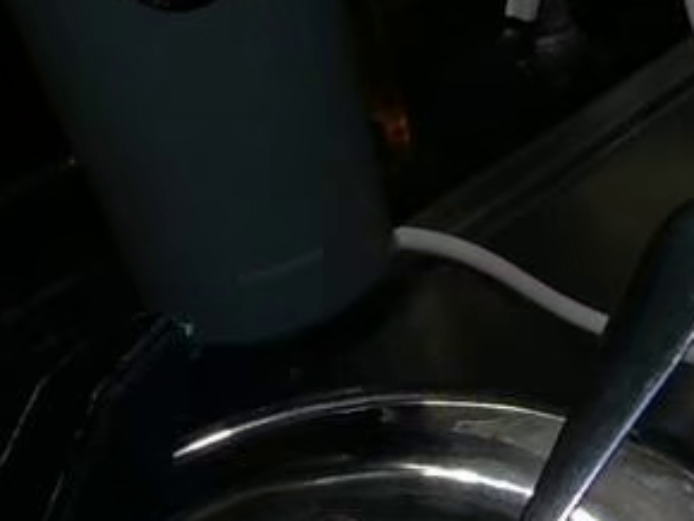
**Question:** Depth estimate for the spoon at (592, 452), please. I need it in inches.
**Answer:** 6.2 inches.

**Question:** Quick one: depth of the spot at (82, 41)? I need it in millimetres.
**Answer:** 330 millimetres.

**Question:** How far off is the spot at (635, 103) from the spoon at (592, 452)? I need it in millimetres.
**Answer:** 425 millimetres.

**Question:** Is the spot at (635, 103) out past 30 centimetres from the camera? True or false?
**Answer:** True.

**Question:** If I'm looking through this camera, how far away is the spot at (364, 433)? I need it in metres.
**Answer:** 0.204 metres.

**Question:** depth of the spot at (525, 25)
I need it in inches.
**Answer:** 22.7 inches.

